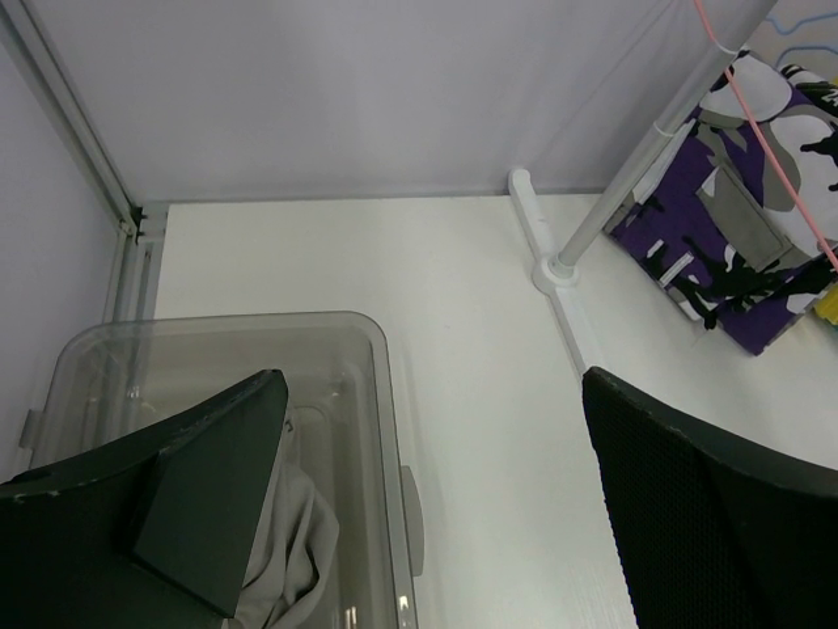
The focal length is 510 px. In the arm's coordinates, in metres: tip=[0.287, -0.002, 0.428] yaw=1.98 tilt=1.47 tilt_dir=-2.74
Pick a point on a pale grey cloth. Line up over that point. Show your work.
Pale grey cloth: pixel (295, 543)
Spot straight below the gripper: (388, 562)
Offset right in the picture ≈ -0.076 m
Offset up in the picture ≈ 0.011 m
Picture right, in the arm's axes = (cos(yaw), sin(yaw)) = (cos(1.98), sin(1.98)) = (-0.398, 0.917)
Picture up, in the arm's axes = (-sin(yaw), cos(yaw)) = (-0.917, -0.398)
Move = offset right × picture right + offset up × picture up = -0.076 × (-0.398, 0.917) + 0.011 × (-0.917, -0.398) = (0.020, -0.074) m
New position = tip + move = (0.287, -0.002) + (0.020, -0.074) = (0.307, -0.076) m
Length of the move = √(0.020² + (-0.074)²) = 0.077 m
Already lined up (within 0.02 m)? 0.077 ≥ 0.02, so no
